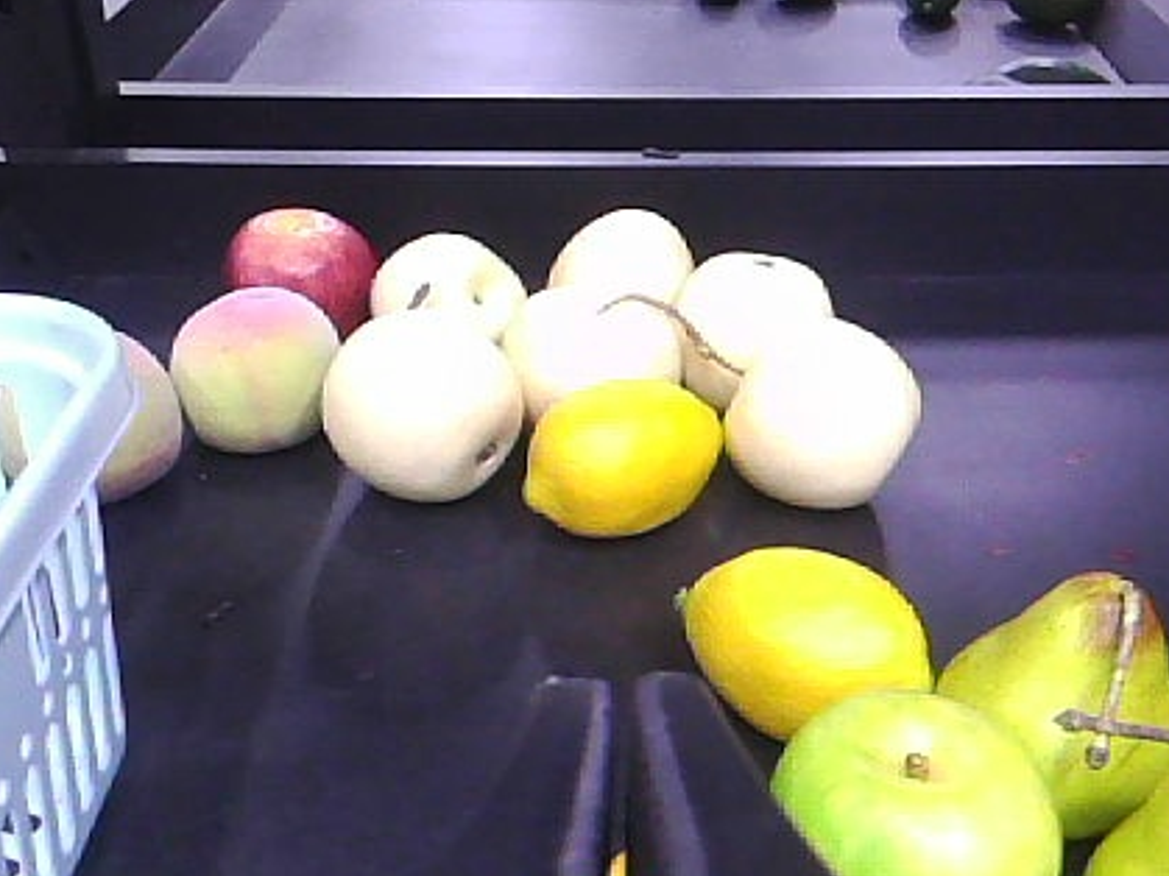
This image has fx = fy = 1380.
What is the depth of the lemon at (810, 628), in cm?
46.9
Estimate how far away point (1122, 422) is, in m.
0.68
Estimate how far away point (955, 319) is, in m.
0.78
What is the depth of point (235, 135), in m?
0.88
